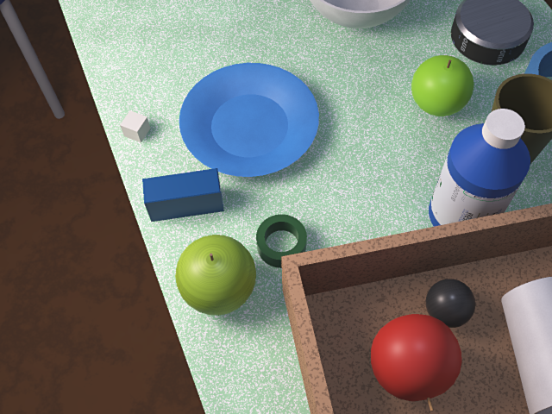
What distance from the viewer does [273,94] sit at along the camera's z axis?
28.75 inches

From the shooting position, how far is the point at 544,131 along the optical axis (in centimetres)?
59.0

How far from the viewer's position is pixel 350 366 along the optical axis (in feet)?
1.94

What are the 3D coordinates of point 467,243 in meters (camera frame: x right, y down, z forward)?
(0.169, 0.032, 0.593)

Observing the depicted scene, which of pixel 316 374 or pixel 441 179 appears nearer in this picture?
pixel 316 374

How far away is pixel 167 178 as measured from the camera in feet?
2.11

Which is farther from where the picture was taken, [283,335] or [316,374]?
[283,335]

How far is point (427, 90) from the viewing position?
681 mm

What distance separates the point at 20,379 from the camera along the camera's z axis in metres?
1.51

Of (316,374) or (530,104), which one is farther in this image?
(530,104)

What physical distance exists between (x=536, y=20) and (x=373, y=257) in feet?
1.31

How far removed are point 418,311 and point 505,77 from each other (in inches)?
11.81

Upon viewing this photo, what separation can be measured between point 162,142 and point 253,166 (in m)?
0.11

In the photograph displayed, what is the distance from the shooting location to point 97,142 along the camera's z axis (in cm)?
181.9

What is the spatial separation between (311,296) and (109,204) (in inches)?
47.22

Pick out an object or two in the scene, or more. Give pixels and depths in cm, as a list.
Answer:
- can (492, 30): 73.1 cm
- ball (450, 302): 57.4 cm

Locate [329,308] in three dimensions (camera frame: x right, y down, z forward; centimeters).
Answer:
(4.9, 9.3, 61.6)

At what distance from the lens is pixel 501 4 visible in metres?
0.75
